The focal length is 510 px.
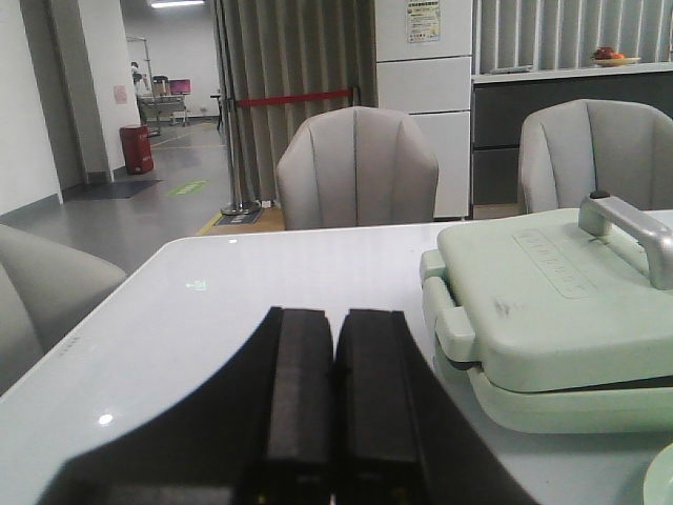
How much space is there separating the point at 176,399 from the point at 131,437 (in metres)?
0.438

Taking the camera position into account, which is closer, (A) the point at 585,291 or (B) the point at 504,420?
(B) the point at 504,420

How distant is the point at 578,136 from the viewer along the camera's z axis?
4.423 feet

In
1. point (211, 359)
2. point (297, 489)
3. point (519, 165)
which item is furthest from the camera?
point (519, 165)

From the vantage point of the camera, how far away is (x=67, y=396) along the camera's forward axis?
1.587ft

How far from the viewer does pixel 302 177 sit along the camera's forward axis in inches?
61.52

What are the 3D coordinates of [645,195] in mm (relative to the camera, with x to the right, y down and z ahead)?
(779, -86, 1318)

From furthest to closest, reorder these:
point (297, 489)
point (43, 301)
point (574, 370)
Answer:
1. point (43, 301)
2. point (574, 370)
3. point (297, 489)

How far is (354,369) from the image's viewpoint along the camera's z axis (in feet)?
0.292

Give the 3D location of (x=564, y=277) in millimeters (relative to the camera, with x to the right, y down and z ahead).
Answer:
(180, 38, 411)

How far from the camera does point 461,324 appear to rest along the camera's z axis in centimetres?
39.5

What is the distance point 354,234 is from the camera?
900 mm

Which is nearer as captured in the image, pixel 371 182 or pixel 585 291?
pixel 585 291

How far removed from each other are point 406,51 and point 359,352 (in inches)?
127.82

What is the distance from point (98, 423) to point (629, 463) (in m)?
0.413

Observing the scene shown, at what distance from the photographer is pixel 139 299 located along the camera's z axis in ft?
2.263

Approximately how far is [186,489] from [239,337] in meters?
0.531

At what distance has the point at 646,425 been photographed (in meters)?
0.350

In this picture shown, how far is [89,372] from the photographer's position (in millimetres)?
520

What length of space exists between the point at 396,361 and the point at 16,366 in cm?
71.3

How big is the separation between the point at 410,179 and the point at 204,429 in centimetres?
149.7

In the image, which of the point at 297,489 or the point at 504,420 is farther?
the point at 504,420

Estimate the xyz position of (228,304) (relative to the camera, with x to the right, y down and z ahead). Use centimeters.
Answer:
(-13.8, 9.6, 65.5)
